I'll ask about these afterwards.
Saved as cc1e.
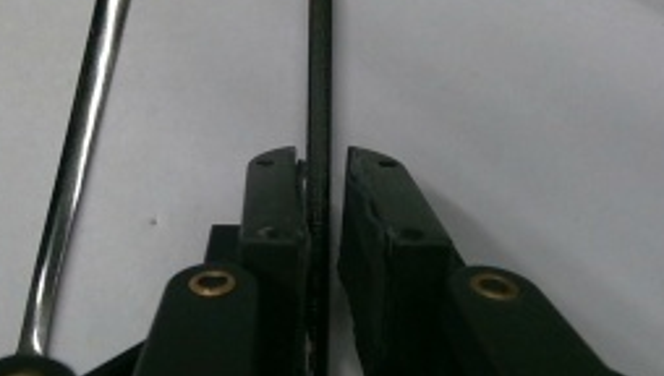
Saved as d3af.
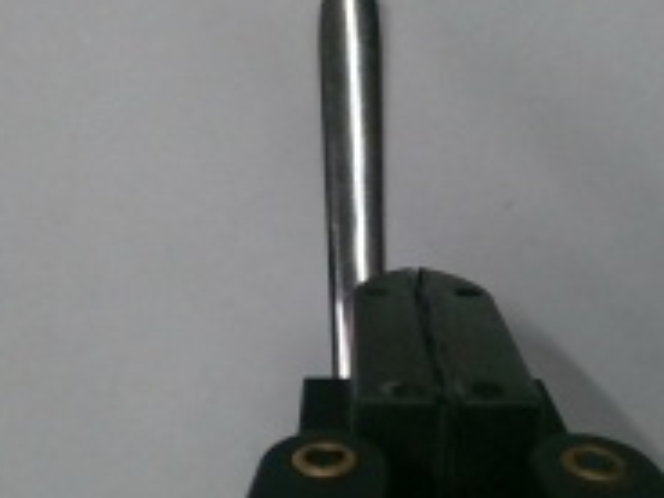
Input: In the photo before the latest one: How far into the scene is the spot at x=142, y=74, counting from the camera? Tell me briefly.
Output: Depth: 125 millimeters.
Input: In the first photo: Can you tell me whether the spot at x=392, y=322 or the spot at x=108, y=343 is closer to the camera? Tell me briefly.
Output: It's the spot at x=392, y=322.
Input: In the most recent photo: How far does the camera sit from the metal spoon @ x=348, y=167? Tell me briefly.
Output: About 124 millimeters.
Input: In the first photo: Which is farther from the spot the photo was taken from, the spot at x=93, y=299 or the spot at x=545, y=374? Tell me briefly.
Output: That would be the spot at x=93, y=299.
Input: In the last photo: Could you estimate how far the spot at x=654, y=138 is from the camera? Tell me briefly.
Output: Roughly 121 millimeters.
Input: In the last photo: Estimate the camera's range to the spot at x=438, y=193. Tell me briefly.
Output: It's 121 millimeters away.
